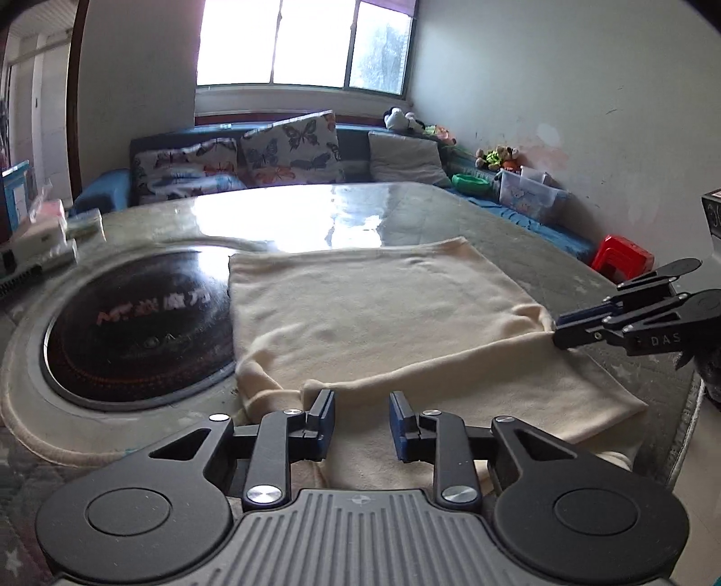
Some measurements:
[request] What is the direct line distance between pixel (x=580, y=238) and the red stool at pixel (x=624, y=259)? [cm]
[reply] 45 cm
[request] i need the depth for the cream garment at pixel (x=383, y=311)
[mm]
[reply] 272 mm
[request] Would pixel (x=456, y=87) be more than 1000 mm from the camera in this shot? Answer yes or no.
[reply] yes
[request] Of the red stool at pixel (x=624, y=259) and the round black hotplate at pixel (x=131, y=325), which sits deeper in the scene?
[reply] the red stool
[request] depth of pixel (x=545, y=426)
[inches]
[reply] 7 in
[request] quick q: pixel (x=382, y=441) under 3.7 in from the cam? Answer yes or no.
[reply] no
